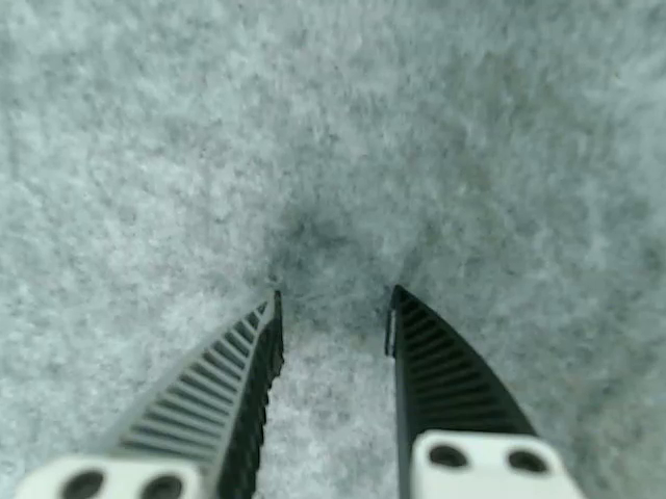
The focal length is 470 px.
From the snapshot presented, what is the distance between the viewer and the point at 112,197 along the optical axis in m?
0.110

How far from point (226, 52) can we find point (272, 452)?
10.2 cm

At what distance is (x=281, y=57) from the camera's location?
10.3 centimetres

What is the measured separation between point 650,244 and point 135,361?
13.4 centimetres

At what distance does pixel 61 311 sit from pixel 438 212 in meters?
0.097

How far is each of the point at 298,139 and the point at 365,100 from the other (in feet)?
0.058

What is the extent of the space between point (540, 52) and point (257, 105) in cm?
6.4

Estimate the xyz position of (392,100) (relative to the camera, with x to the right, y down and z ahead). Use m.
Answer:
(0.014, -0.034, 0.106)

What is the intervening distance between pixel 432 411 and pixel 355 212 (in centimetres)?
5.0

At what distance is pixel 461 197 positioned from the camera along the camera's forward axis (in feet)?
0.368

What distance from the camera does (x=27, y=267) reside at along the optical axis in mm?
115

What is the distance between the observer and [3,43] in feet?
0.329

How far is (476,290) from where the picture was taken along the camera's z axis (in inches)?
4.66

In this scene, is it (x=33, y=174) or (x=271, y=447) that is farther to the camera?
(x=271, y=447)

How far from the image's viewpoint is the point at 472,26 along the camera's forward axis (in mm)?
103

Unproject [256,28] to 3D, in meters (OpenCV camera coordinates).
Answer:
(-0.016, -0.048, 0.101)

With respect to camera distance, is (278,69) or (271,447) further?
(271,447)

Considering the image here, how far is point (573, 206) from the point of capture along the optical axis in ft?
0.371

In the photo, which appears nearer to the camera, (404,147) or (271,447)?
(404,147)

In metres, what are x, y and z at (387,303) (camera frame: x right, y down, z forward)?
(0.014, 0.013, 0.119)

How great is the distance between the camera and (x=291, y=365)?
123 millimetres
